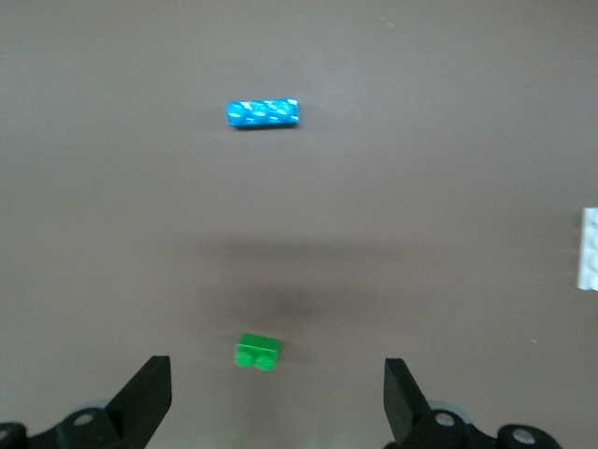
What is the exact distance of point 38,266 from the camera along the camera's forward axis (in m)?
0.58

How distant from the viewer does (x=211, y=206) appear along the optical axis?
0.56 m

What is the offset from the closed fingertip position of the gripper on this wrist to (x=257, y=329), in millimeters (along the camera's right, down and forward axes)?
(-63, 103, 429)

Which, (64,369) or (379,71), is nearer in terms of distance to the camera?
(379,71)

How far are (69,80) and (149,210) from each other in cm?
21.8

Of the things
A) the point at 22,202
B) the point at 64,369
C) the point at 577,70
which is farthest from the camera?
the point at 64,369

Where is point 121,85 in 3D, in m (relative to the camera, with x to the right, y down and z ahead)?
(-0.265, -0.209, 0.527)

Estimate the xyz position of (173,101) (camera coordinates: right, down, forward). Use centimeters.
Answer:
(-18.9, -18.6, 52.9)

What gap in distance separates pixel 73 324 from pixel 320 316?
0.41 m

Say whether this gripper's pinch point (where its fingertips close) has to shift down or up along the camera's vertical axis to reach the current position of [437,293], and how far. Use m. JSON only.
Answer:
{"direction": "down", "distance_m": 0.040}

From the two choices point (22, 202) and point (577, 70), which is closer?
point (577, 70)

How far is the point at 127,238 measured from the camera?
57.2cm

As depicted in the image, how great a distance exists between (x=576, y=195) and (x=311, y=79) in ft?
1.41

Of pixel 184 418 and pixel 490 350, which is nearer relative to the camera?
pixel 490 350

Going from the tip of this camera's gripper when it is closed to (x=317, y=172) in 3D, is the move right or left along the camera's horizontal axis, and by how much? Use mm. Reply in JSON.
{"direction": "right", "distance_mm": 33}

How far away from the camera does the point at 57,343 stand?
61.1cm

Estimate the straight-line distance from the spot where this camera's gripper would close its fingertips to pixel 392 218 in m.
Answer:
0.42

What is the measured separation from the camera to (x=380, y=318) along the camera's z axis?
22.95 inches

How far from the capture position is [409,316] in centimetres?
58.1

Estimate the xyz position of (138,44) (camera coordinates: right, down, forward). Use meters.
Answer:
(-0.234, -0.264, 0.515)

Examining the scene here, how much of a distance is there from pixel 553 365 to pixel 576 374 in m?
0.04

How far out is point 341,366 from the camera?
0.60 meters

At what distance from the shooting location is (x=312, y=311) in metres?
0.58

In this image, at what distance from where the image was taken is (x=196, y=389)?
2.031 ft

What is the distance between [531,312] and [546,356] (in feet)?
0.27

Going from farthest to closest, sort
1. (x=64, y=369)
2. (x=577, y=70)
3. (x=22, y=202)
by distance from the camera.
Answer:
1. (x=64, y=369)
2. (x=22, y=202)
3. (x=577, y=70)

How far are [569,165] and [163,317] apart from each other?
2.197 feet
